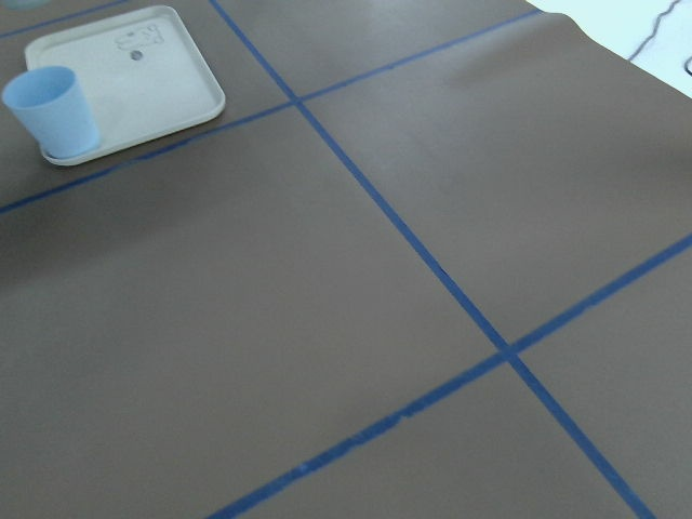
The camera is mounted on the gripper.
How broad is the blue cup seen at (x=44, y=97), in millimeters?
69 millimeters.
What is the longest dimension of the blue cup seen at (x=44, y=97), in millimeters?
99 millimeters.
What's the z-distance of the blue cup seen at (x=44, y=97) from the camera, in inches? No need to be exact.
22 inches.
